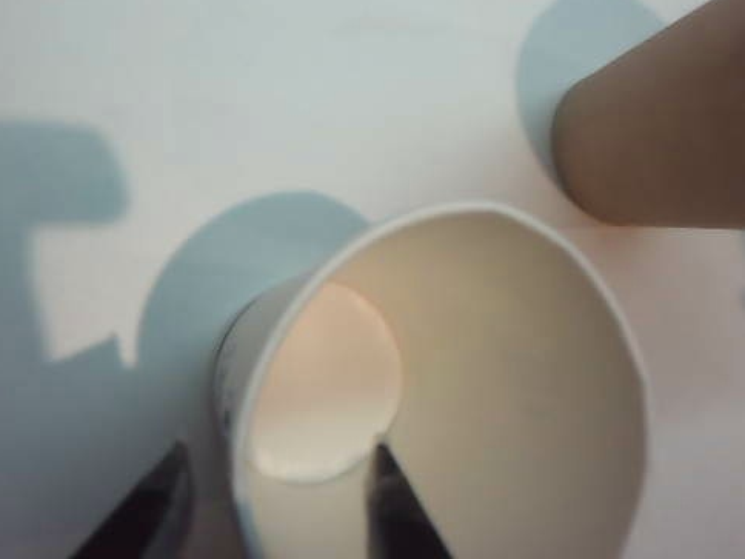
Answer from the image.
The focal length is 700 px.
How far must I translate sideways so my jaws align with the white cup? 35 mm to the right.
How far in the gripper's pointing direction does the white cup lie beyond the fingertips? 66 mm.
